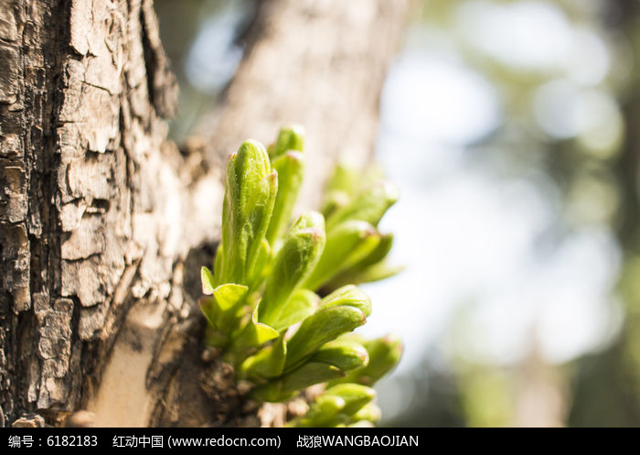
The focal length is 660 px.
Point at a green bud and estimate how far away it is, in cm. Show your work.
Location: (246, 211)
Edges: (235, 281), (255, 142)
Apparent size = sqrt((255 - 235)^2 + (281 - 142)^2) = 140 px
True size: about 2.7 cm
Depth = focal length * true size / apparent size = 660 * 2.7 / 140 = 12.7 cm
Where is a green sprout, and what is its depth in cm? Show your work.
Location: (301, 283)
Edges: (282, 129), (323, 426)
Apparent size = sqrt((323 - 282)^2 + (426 - 129)^2) = 300 px
True size: about 6.2 cm
Depth = focal length * true size / apparent size = 660 * 6.2 / 300 = 13.6 cm
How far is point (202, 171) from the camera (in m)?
0.173
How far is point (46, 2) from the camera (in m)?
0.120
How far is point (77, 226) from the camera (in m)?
0.127
